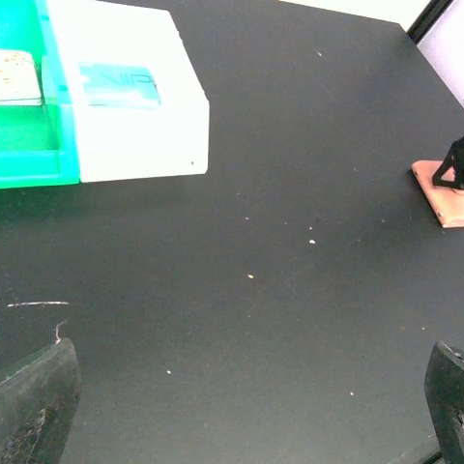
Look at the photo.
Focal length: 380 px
### Aligning with the teal credit card at (116, 86). Lateral correction? Vertical correction? Answer in a sentence.
Shift it 15.4 cm to the left and 4.0 cm up.

### Determine the axial distance between the fingertips and the teal credit card at (116, 86). Tell me briefly.
Looks like 37.1 cm.

